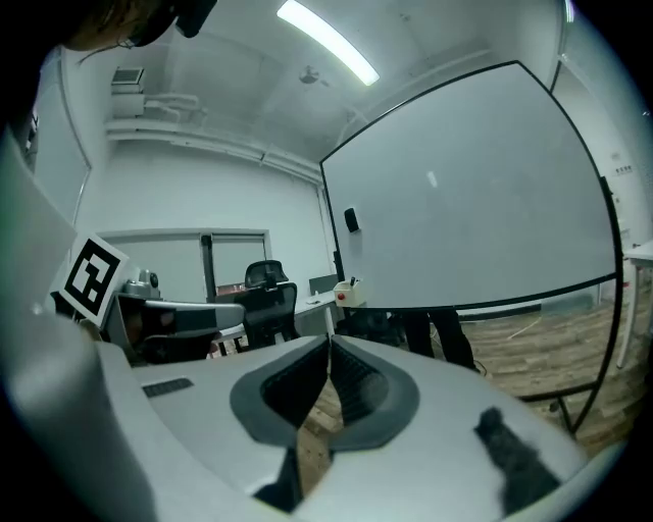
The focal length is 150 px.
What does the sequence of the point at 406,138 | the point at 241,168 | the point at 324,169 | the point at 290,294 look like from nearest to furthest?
the point at 406,138 → the point at 324,169 → the point at 290,294 → the point at 241,168

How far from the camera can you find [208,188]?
153.7 centimetres

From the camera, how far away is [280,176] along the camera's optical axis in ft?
7.506

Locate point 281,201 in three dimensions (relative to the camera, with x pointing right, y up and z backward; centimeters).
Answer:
(-75.3, 92.8, -226.3)

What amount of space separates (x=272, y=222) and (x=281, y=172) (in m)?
0.939

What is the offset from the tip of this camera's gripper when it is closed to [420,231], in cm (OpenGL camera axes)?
(34.6, 15.9, -41.0)

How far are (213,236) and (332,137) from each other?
2.690 meters

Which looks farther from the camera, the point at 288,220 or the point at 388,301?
the point at 288,220

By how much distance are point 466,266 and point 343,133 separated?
9.781 feet

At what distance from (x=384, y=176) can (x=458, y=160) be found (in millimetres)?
299

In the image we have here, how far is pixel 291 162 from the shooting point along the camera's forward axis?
7.030 ft

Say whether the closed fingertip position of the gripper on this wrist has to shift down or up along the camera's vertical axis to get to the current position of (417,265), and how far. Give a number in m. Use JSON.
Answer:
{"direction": "up", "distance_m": 0.034}

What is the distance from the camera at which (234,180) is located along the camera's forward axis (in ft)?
5.808

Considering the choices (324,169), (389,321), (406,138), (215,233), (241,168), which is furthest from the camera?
(241,168)

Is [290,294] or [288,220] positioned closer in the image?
[290,294]

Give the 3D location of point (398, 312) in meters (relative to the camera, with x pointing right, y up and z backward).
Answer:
(0.294, -0.221, -0.605)

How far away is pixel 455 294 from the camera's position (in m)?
0.443

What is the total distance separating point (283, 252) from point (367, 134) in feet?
6.100

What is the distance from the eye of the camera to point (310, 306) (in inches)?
61.46

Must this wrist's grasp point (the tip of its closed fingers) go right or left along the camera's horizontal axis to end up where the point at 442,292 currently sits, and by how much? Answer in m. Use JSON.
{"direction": "right", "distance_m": 0.412}

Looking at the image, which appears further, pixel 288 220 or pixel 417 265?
pixel 288 220

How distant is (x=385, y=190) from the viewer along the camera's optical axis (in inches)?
23.52

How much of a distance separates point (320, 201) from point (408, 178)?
99.25 inches

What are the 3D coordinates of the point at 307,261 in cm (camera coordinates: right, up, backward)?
(-35.0, -1.5, -246.4)

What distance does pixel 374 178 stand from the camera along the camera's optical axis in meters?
0.623

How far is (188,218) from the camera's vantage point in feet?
4.478

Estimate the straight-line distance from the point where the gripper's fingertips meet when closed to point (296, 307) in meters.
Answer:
1.535
